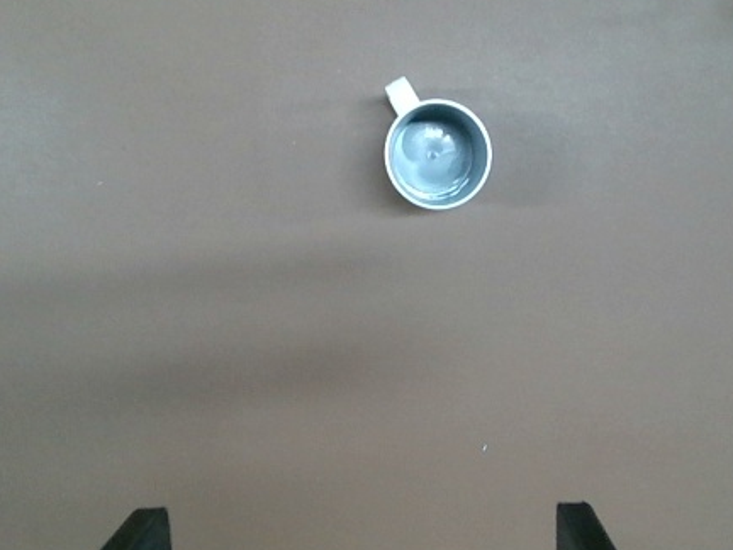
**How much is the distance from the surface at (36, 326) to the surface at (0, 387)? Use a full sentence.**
The 3D distance between the surface at (36, 326) and the surface at (0, 387) comes to 7.4 centimeters.

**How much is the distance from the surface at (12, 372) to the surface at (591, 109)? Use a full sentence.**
The 3D distance between the surface at (12, 372) and the surface at (591, 109) comes to 59.8 centimeters.

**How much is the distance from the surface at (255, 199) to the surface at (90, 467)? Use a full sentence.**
The 3D distance between the surface at (255, 199) and the surface at (90, 467) comes to 31.6 centimeters.

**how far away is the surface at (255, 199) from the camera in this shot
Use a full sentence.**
The z-distance from the camera to the surface at (255, 199) is 61.0 centimeters.

